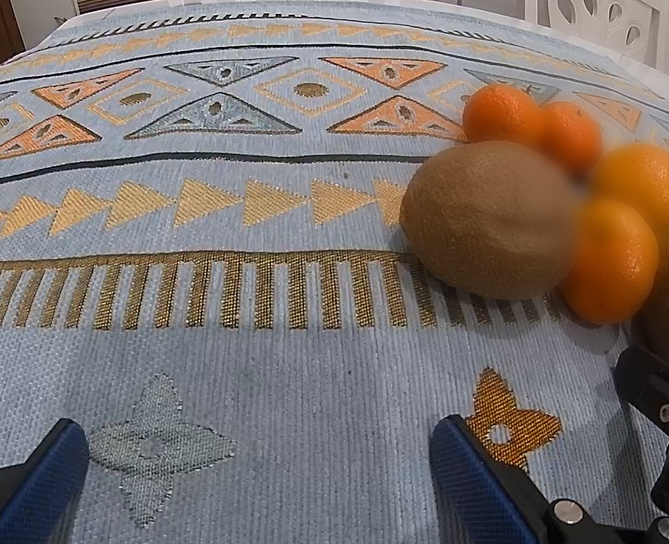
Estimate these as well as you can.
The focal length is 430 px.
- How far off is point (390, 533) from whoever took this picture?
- That's 9.6 cm.
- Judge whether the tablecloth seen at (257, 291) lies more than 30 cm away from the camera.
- no
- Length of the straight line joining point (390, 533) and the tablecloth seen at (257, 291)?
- They're about 8.5 cm apart.
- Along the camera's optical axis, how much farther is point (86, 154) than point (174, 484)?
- By about 8.3 cm.
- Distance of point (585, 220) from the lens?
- Looks like 13.8 cm.
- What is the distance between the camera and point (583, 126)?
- Approximately 19.1 cm.
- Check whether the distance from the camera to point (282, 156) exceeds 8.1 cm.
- yes
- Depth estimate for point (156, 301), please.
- Somewhere near 13.1 cm.
